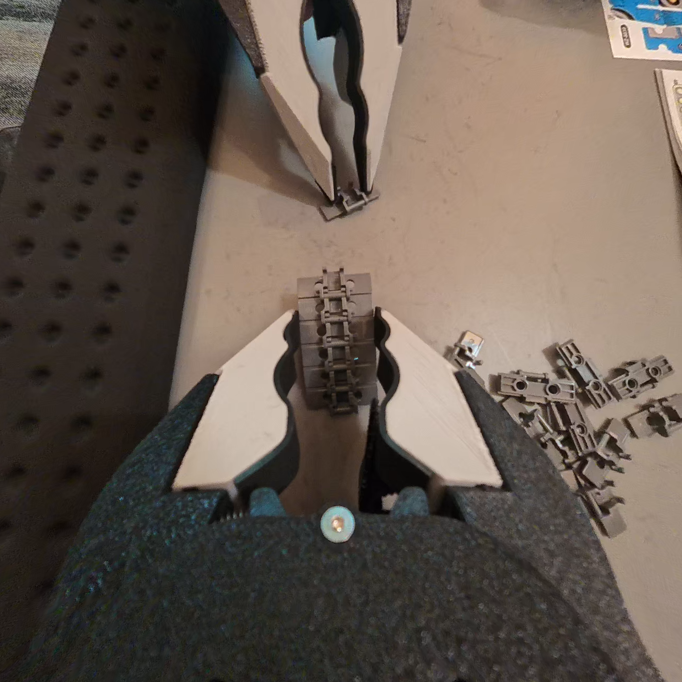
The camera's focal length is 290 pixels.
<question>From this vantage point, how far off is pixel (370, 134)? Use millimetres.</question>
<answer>I'd estimate 152 mm.</answer>
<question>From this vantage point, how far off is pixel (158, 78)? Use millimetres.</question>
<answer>168 mm.</answer>
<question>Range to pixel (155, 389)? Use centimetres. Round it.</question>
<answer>Around 14 cm.</answer>
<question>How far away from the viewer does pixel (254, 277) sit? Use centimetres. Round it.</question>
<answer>Maybe 17 cm.</answer>
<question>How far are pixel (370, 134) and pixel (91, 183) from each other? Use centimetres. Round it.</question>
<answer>roughly 15 cm</answer>
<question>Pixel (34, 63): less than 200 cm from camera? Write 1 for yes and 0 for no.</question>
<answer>1</answer>
